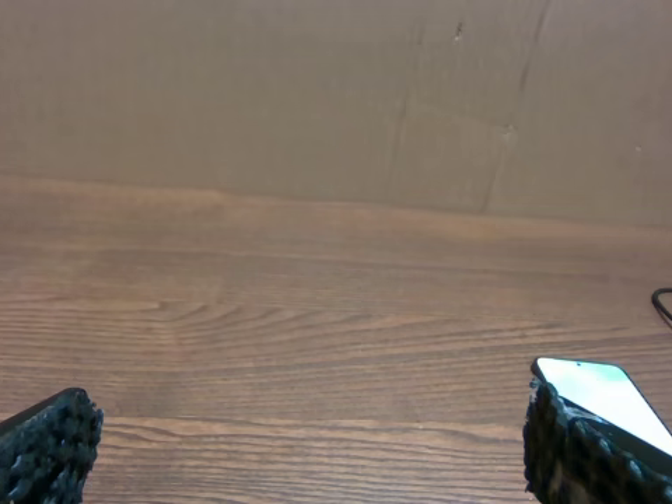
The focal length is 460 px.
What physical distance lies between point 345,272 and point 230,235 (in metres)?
0.14

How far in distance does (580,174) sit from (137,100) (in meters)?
0.61

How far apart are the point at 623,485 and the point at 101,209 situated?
1.846 feet

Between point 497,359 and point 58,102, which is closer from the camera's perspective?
point 497,359

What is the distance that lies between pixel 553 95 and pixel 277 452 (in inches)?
22.00

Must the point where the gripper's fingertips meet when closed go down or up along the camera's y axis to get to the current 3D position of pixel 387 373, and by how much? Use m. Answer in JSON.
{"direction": "down", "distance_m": 0.060}

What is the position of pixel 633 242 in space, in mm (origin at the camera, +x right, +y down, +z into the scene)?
(411, -13, 642)

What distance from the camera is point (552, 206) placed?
0.68 m

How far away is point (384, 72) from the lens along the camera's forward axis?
56.3 cm

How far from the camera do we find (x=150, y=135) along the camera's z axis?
56.8 centimetres

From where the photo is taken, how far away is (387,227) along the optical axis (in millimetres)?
579

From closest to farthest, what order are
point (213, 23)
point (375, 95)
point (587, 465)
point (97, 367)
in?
point (587, 465), point (97, 367), point (213, 23), point (375, 95)

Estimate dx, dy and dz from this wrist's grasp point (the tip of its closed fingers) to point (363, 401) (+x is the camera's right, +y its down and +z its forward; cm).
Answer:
(2.4, 7.2, 23.0)

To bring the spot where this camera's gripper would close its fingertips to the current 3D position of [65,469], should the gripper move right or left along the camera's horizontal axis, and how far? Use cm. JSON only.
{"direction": "left", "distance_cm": 4.6}

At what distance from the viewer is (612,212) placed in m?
0.70

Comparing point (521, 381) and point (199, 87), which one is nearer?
point (521, 381)

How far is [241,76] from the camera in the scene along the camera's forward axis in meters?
0.55

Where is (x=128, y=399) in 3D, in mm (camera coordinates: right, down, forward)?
(-139, 98, 296)

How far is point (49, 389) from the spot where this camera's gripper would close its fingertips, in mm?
278

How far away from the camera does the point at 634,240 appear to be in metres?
0.65

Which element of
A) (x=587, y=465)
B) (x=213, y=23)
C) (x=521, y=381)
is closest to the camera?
(x=587, y=465)

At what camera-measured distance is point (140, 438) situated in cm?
27.2

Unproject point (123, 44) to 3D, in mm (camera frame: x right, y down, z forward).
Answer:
(-247, -242, 516)

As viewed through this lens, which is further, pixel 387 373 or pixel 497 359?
pixel 497 359

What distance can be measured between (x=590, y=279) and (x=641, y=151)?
0.25 m

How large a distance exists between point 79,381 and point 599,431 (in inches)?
12.66

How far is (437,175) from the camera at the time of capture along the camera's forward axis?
0.64 meters
